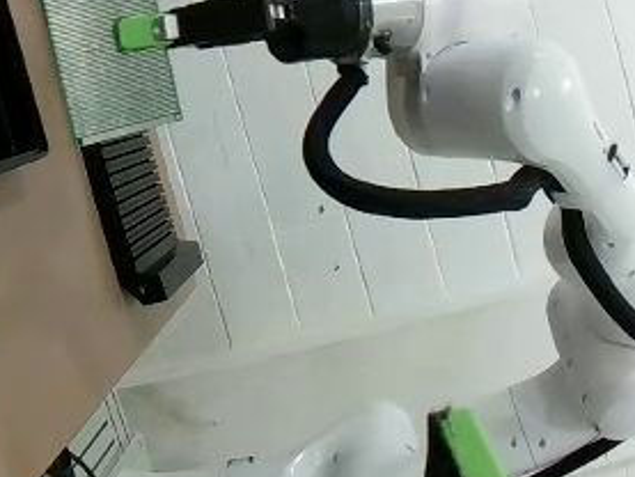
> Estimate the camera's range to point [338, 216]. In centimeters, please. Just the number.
206
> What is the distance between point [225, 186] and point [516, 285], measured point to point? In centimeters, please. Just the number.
77
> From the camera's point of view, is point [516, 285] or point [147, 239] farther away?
point [516, 285]
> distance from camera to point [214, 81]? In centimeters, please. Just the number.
203
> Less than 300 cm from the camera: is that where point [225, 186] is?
yes
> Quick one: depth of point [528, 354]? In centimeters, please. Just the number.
198
